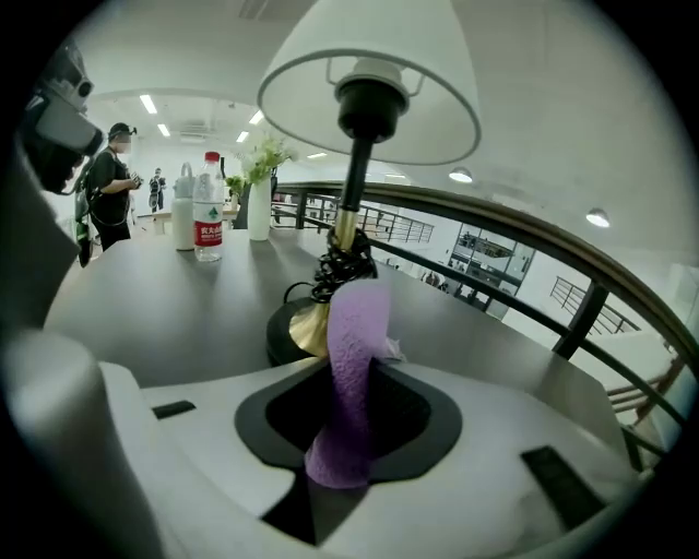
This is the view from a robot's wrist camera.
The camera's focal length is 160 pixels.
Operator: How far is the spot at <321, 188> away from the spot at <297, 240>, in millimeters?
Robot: 428 mm.
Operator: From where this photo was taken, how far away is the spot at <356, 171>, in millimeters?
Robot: 110 mm.
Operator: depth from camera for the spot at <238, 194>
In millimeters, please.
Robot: 1241 mm.
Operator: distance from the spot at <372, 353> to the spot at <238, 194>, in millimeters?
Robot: 1729 mm.
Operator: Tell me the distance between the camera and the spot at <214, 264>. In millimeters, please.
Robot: 288 mm.
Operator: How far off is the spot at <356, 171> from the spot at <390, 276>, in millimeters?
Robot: 344 mm.
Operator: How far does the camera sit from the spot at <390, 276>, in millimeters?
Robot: 428 mm.
